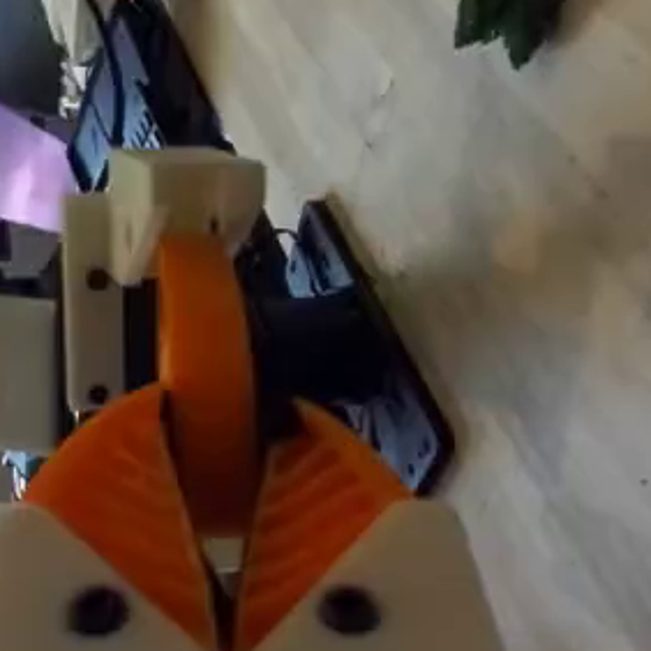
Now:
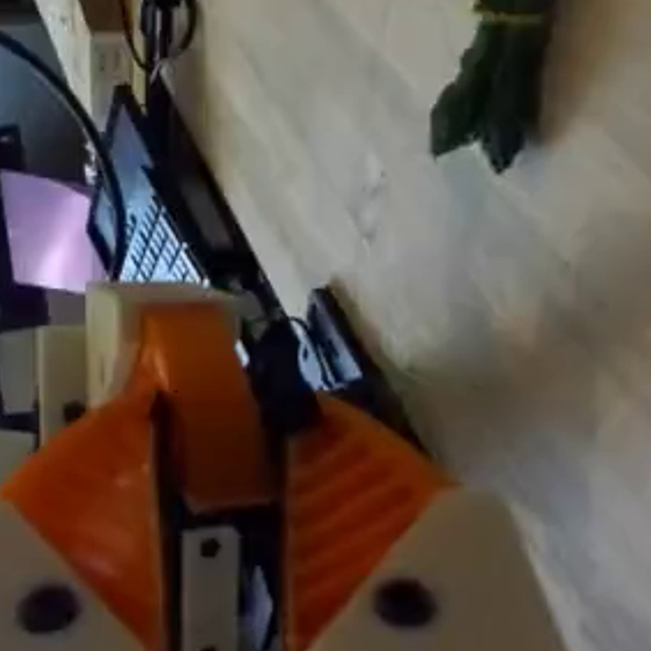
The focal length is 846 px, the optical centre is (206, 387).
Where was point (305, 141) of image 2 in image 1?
[313, 55]
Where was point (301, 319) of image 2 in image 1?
[292, 230]
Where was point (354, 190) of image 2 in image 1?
[360, 100]
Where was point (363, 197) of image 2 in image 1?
[369, 106]
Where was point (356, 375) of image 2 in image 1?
[346, 282]
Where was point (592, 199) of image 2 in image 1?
[604, 92]
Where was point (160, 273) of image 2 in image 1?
hidden
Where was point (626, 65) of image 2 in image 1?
out of view
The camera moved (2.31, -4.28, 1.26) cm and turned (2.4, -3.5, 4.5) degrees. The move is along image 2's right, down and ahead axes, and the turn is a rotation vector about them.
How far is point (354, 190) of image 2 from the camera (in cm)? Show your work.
Same point in image 1: (360, 100)
Lens distortion: small
Without the rotation = (360, 100) rotated by (-2.4, 3.5, -4.5) degrees = (390, 123)
Disparity in y = 123 - 190 = -67 px
Pixels from centre = 123 - 387 = -264 px
Depth = (focal length * move down - pixels from centre * move ahead) / disparity = (846 * (-4.28) - (-264) * 1.26) / (-67) = (-3620.88 - (-332.64)) / (-67) = -3288.24 / (-67) = 49.1 cm
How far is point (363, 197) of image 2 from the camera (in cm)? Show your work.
Same point in image 1: (369, 106)
Lens distortion: small
Without the rotation = (369, 106) rotated by (-2.4, 3.5, -4.5) degrees = (399, 128)
Disparity in y = 128 - 197 = -69 px
Pixels from centre = 128 - 387 = -259 px
Depth = (focal length * move down - pixels from centre * move ahead) / disparity = (846 * (-4.28) - (-259) * 1.26) / (-69) = (-3620.88 - (-326.34)) / (-69) = -3294.54 / (-69) = 47.7 cm
